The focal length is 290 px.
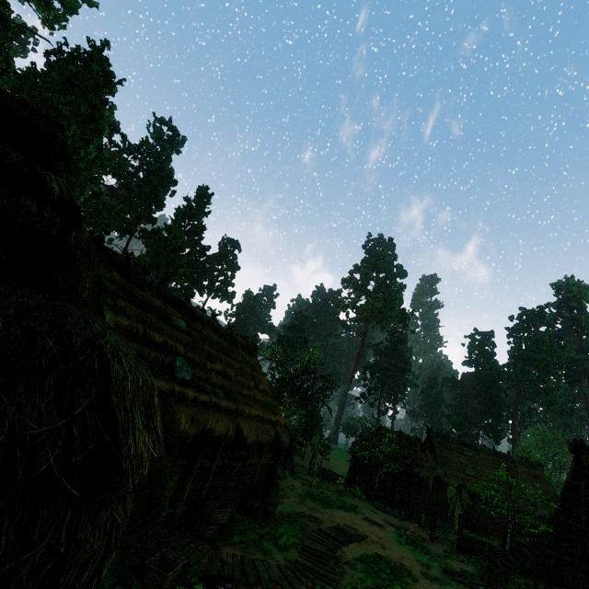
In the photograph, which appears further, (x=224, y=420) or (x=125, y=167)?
(x=125, y=167)

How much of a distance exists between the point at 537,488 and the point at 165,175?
66.4 metres

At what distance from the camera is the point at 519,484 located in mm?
30672

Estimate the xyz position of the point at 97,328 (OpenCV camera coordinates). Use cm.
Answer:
(-131, 22, 196)

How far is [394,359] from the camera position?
2662 inches

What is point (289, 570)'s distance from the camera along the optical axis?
31.5ft

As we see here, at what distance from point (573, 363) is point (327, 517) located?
8026cm

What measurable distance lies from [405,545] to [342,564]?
7.01m

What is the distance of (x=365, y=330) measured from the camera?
2874 inches

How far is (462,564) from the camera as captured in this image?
15695 millimetres

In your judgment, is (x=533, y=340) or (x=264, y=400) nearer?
(x=264, y=400)

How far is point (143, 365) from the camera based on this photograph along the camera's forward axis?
2.28 m

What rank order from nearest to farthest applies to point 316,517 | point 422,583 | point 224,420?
point 224,420 → point 422,583 → point 316,517

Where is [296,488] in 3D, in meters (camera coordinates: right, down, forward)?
(0.15, 13.02, 19.80)

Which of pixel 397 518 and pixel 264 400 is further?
pixel 397 518

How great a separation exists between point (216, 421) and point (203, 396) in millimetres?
1062

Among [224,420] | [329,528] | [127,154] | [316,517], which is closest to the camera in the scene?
[224,420]

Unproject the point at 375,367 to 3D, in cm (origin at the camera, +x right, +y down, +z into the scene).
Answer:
(1780, 1599, 6438)

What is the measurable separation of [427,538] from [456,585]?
23.6 feet

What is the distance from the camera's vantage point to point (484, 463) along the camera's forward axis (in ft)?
105

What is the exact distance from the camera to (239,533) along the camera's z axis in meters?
11.0

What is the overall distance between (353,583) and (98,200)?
46041 millimetres

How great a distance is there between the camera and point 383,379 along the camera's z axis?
66.9 m
